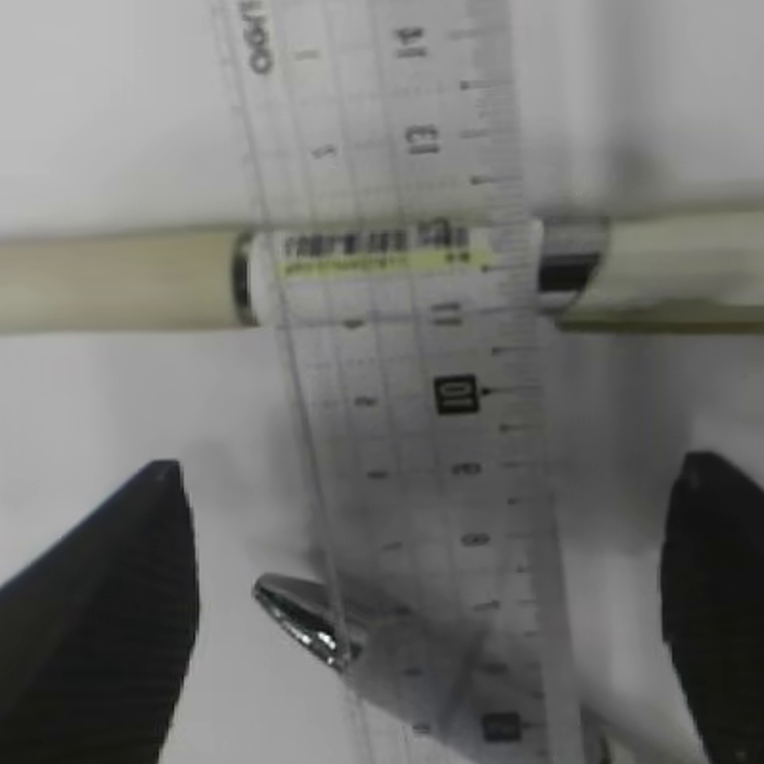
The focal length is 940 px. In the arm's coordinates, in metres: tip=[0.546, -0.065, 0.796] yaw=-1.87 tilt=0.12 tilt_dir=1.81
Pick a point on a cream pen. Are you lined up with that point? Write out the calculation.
Cream pen: pixel (87, 278)
Spot straight below the gripper: (423, 485)
Gap right in the picture ~ -0.039 m
Gap up in the picture ~ 0.029 m
Picture right, in the arm's axes = (cos(yaw), sin(yaw)) = (cos(-1.87), sin(-1.87)) = (-0.295, -0.956)
Picture up, in the arm's axes = (-sin(yaw), cos(yaw)) = (0.956, -0.295)
Move = gap right * picture right + gap up * picture up = -0.039 * (-0.295, -0.956) + 0.029 * (0.956, -0.295) = (0.039, 0.029) m
Target = tip + move = (0.546, -0.065) + (0.039, 0.029) = (0.585, -0.036) m
Distance to move = sqrt(0.039**2 + 0.029**2) = 0.049 m
Lined up (within 0.02 m)? 0.049 >= 0.02, so no
